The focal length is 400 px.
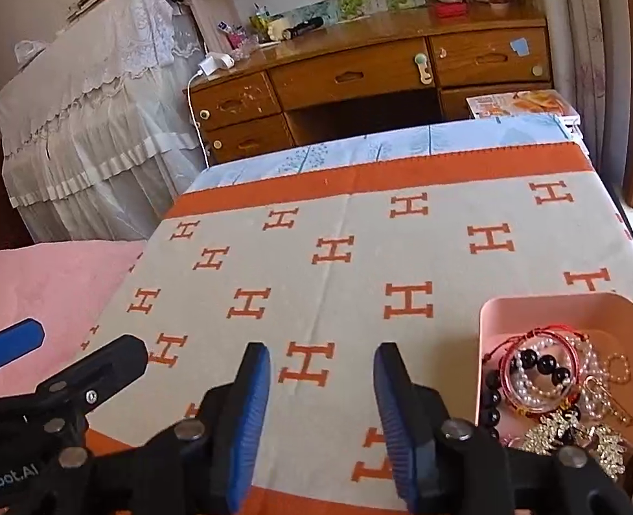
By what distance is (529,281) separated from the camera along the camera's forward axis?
1.065 ft

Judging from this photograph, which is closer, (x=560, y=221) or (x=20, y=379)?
(x=560, y=221)

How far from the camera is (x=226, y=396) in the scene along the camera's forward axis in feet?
0.299

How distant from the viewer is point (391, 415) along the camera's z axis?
0.301 ft

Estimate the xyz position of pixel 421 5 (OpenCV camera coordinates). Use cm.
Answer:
(40.4, -97.1, 126.9)

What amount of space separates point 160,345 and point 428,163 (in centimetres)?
41.7

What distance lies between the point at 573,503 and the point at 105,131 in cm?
167.5

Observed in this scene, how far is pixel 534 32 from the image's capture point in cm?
79.9

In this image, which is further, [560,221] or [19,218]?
[19,218]

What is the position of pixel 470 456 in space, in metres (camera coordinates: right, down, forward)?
(0.030, 0.040, 0.067)

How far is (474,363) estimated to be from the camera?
28.8 cm

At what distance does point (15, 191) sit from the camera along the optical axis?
1860mm

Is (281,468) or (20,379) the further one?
(20,379)

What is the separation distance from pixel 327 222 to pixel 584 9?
885 millimetres

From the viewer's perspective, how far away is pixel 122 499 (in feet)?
0.197

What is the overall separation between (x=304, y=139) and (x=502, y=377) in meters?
1.182

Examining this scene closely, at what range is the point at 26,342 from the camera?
18.9 cm

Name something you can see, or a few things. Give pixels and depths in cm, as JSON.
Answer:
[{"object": "counter", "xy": [352, 258], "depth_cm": 42.9}]
